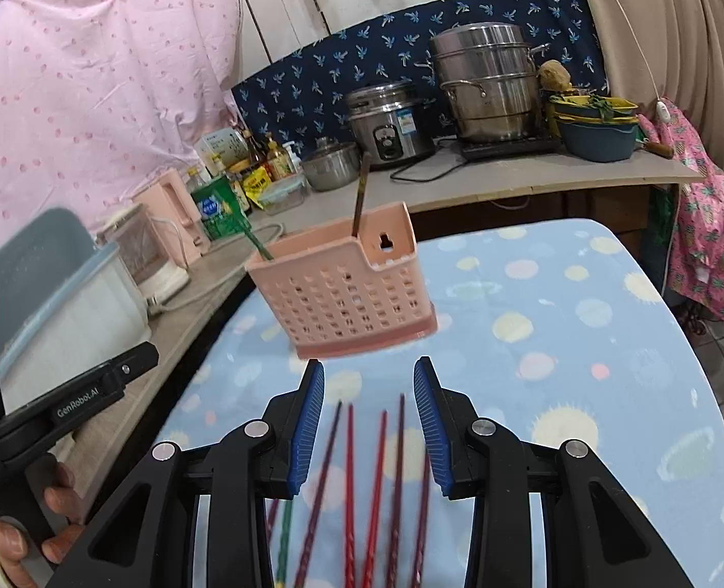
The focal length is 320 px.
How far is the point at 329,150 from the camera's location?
34.52 inches

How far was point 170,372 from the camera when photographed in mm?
431

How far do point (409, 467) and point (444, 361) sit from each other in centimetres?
12.3

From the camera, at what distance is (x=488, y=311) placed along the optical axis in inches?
14.17

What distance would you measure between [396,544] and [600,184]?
27.11 inches

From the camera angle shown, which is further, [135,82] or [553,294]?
[135,82]

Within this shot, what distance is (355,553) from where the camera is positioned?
0.626 ft

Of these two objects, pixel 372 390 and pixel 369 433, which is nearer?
pixel 369 433

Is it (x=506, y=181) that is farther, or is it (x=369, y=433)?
(x=506, y=181)

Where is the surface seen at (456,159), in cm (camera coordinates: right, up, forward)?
(26.4, 37.6, 80.5)

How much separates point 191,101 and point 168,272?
0.725 metres

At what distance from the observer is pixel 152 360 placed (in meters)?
0.178

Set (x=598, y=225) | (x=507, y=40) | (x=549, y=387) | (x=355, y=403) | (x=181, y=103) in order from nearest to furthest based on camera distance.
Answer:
1. (x=549, y=387)
2. (x=355, y=403)
3. (x=598, y=225)
4. (x=507, y=40)
5. (x=181, y=103)

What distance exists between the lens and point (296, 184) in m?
0.862

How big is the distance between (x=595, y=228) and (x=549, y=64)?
0.601 meters

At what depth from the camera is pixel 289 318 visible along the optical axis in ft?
1.222

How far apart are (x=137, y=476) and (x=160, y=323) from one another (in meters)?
0.570

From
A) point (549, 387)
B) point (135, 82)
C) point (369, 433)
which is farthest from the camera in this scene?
point (135, 82)

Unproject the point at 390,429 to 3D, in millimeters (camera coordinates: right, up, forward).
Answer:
(27, -129, 282)

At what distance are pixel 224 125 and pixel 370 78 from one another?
0.630 m

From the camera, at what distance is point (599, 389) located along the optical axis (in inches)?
8.71

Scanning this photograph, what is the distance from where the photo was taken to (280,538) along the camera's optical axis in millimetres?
215

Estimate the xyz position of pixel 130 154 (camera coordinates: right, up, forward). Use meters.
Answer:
(-0.670, 0.398, 0.663)
